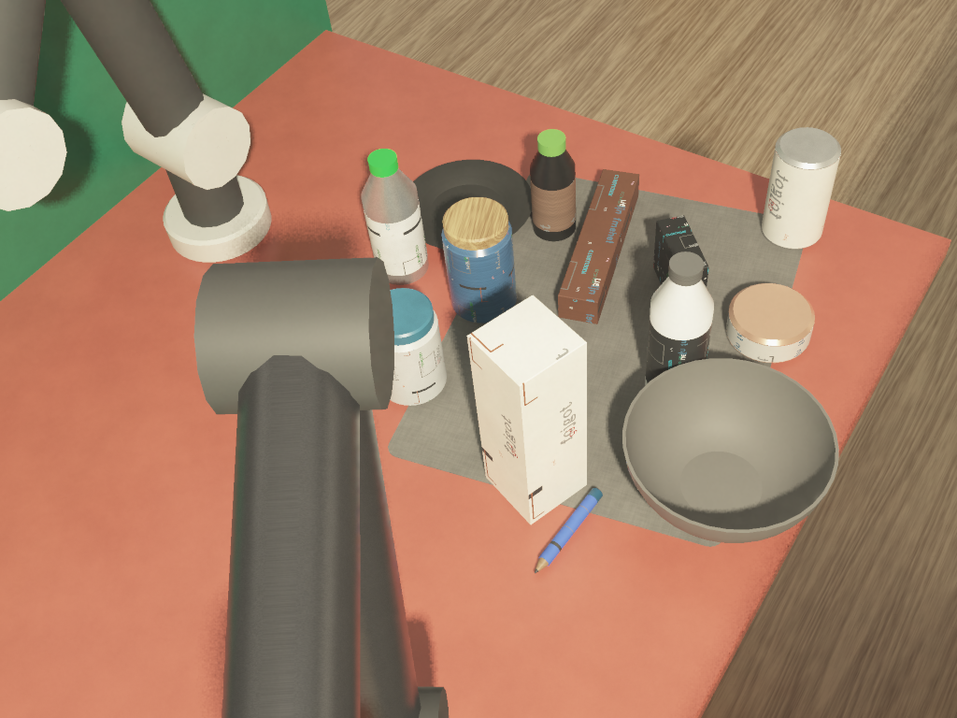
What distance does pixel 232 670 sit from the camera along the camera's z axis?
0.426 meters

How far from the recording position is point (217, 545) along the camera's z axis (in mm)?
990

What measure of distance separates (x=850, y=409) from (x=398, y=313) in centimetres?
44.9

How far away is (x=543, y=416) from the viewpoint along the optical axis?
867 mm

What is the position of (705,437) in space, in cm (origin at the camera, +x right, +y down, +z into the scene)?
(21.7, 7.5, 101.2)

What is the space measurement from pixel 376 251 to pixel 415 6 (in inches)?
69.30

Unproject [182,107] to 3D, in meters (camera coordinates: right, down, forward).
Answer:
(-0.305, -0.259, 1.091)

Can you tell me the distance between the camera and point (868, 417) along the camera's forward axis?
1.815 metres

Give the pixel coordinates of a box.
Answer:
(598, 247)

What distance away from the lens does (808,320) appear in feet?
3.476

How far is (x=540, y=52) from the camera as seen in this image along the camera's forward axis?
100.72 inches

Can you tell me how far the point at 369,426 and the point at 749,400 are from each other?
55.8 centimetres

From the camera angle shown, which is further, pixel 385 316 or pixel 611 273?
pixel 611 273

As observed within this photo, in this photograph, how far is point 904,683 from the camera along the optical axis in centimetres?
152.0

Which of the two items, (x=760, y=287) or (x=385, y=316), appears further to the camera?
(x=760, y=287)

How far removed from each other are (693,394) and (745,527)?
0.443ft

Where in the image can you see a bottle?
[552, 188]

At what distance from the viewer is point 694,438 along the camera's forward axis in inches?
39.81

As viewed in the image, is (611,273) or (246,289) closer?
(246,289)
